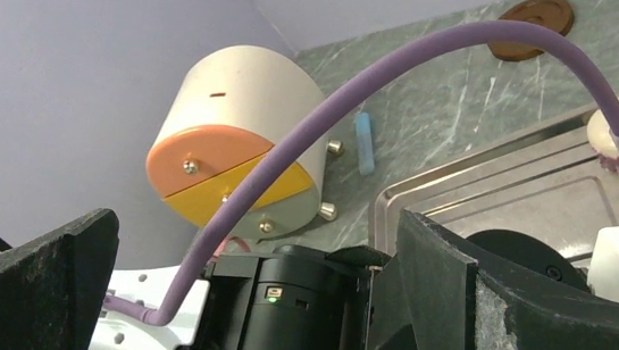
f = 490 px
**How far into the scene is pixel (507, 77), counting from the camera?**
About 0.671 m from the camera.

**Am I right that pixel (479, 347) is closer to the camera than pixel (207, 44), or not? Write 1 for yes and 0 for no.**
1

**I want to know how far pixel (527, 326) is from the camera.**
Close to 0.076 m.

